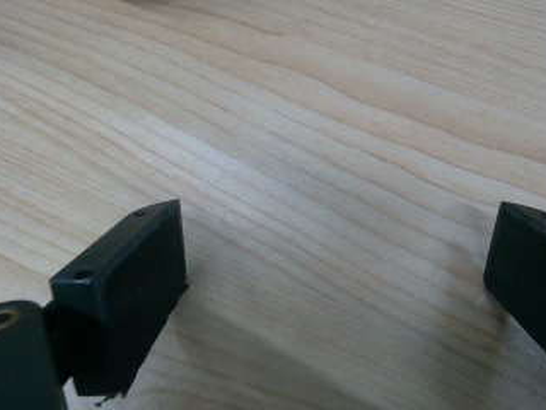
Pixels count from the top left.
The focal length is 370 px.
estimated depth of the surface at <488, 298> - 9.4 centimetres
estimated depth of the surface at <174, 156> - 12.2 centimetres
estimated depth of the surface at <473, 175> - 11.2 centimetres
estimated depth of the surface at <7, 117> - 13.5 centimetres
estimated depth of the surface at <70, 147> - 12.6 centimetres
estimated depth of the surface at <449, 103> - 12.6 centimetres
